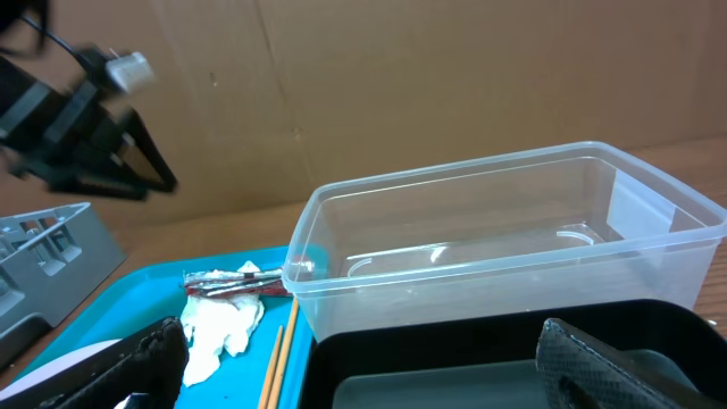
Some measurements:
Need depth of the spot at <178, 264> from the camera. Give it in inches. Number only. 19.8
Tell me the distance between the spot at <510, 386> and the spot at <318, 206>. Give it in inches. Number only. 9.5
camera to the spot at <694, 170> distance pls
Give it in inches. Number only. 19.0
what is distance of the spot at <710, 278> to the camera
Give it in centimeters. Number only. 31.5
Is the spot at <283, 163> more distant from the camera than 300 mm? yep
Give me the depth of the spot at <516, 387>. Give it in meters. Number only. 0.261
